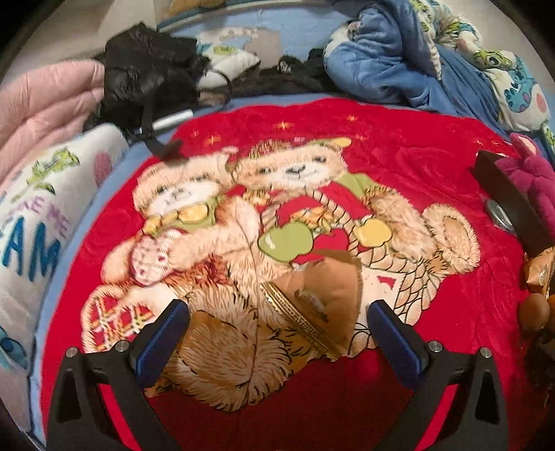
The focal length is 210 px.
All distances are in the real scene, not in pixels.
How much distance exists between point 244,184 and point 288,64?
35.63 inches

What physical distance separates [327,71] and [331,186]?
1.890 feet

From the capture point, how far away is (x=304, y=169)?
21.6cm

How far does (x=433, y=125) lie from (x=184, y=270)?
530 mm

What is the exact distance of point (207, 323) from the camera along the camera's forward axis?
108 mm

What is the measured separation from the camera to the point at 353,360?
0.089m

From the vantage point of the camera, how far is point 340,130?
11.78 inches

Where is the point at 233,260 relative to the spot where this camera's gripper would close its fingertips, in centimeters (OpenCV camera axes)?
(-2.9, -2.0, 0.9)

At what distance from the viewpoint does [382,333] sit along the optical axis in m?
0.086

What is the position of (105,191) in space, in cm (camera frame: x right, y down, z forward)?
(-28.3, -7.6, 25.7)

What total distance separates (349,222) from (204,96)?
67.4 cm

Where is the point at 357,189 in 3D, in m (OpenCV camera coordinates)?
(0.076, -0.046, 0.188)

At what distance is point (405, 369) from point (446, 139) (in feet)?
1.421

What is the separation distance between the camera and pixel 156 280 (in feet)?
0.425

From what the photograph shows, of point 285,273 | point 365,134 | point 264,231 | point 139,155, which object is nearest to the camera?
point 285,273

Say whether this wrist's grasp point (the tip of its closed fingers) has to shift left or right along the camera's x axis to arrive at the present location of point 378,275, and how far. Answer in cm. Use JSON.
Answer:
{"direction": "right", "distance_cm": 6.4}

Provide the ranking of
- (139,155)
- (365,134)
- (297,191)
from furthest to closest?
(139,155)
(365,134)
(297,191)

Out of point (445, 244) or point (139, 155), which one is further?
point (139, 155)

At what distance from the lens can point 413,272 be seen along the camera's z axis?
121 millimetres

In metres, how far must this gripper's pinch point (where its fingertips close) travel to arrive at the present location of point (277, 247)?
0.032

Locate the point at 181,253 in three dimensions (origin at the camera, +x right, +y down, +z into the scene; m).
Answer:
(-0.072, 0.012, 0.146)

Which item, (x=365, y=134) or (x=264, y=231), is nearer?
(x=264, y=231)

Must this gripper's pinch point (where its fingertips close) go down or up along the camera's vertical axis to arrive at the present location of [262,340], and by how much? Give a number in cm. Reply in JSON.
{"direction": "down", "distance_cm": 1.8}

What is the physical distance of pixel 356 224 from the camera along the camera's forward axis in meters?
0.156

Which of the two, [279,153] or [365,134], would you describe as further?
[365,134]

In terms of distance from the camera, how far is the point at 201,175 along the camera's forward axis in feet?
0.744

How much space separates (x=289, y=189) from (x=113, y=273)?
0.174 metres
